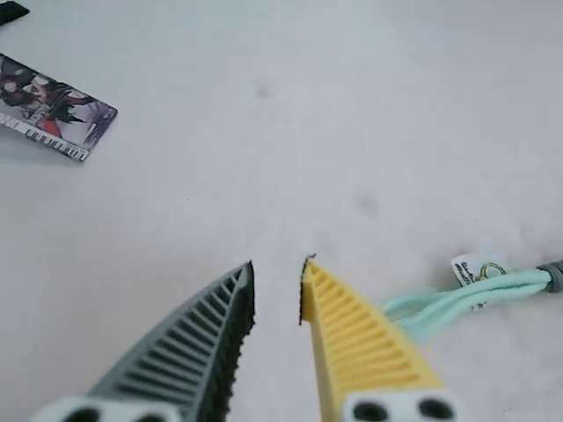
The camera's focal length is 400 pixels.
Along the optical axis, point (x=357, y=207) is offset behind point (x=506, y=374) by 6.8cm.
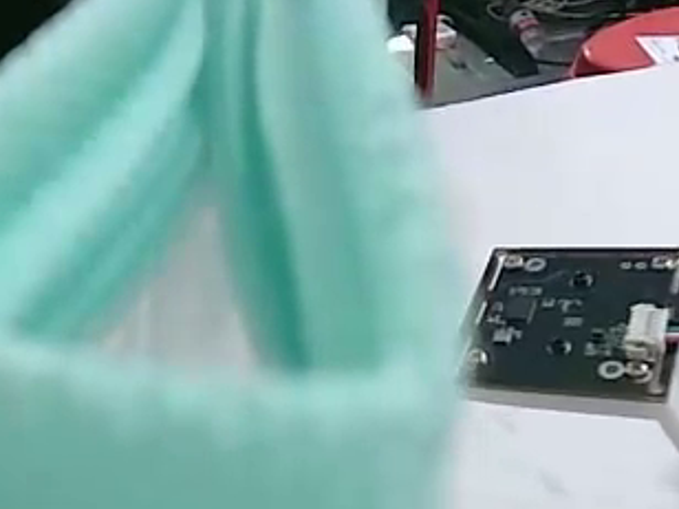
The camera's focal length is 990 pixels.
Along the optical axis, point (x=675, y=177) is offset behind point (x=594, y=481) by 17.4cm.
